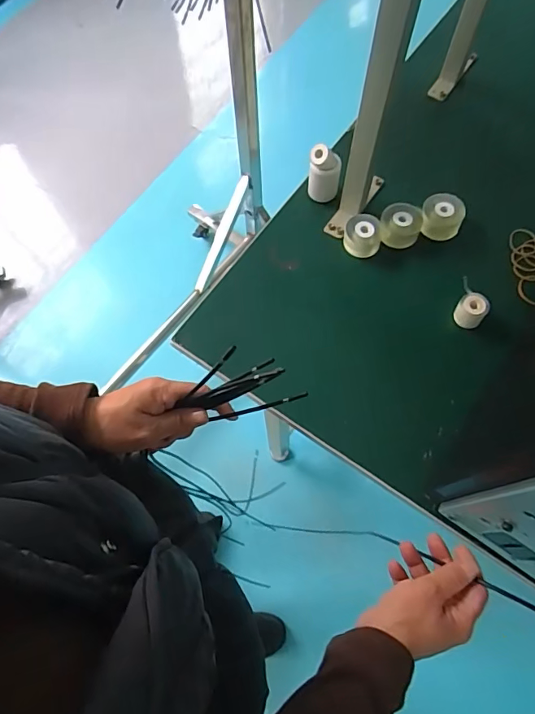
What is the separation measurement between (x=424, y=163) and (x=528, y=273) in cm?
25.7

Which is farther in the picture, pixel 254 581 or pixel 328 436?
pixel 254 581

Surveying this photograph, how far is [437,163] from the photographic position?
74.3 cm

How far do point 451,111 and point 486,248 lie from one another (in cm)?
28.3

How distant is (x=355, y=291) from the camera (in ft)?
2.030

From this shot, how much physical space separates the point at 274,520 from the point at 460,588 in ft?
2.412

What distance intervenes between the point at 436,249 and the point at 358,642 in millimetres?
500

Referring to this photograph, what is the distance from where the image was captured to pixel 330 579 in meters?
1.075

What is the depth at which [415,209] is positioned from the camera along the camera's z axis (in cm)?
63.7

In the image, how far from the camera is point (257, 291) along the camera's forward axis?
2.003 feet

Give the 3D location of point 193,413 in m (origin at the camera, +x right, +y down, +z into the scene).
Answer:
(-0.065, 0.050, 0.402)

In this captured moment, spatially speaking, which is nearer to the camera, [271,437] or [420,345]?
[420,345]

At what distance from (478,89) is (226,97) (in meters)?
1.294

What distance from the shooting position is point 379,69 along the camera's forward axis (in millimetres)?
471

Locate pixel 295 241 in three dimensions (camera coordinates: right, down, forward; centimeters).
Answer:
(3.9, -16.1, 64.3)

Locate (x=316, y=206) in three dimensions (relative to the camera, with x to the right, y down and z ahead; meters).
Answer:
(0.072, -0.221, 0.672)

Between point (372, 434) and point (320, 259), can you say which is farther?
point (320, 259)

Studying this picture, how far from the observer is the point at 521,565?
0.444m

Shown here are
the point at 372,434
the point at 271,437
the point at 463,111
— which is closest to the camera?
the point at 372,434

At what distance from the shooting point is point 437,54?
827 millimetres

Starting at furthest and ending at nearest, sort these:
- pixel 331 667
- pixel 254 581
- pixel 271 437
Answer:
pixel 271 437 → pixel 254 581 → pixel 331 667

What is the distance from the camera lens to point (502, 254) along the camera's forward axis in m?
0.637

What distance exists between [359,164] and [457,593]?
490mm
